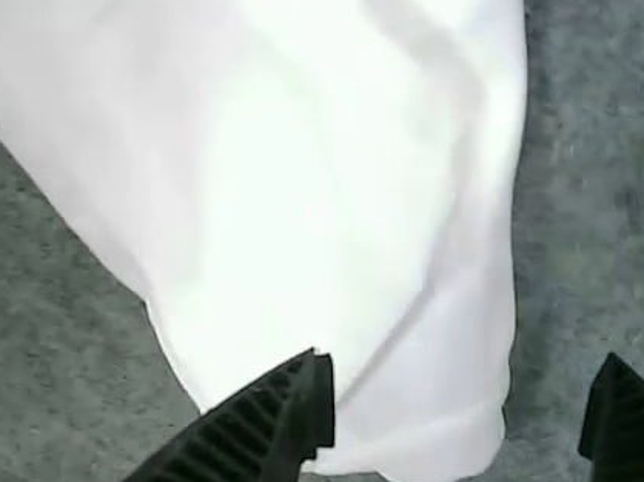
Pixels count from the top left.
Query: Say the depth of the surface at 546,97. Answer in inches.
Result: The camera is 6 in from the surface at 546,97.
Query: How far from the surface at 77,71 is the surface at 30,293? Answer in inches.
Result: ~3 in
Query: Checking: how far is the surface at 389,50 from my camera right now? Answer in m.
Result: The surface at 389,50 sits about 0.16 m away.
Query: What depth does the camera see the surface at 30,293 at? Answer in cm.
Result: Close to 21 cm.
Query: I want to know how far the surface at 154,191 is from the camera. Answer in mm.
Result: That's 181 mm.
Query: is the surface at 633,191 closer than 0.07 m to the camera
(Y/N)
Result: N
